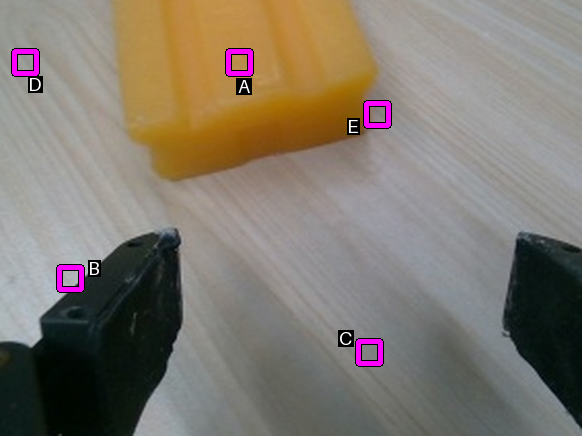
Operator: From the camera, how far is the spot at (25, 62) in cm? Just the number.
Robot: 18
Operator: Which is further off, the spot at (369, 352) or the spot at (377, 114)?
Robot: spot at (377, 114)
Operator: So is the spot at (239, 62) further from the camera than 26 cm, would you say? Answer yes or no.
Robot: no
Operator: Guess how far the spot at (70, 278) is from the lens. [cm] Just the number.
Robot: 14
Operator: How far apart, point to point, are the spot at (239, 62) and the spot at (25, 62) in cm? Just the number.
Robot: 11
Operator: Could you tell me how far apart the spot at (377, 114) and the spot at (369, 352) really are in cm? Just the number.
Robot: 8
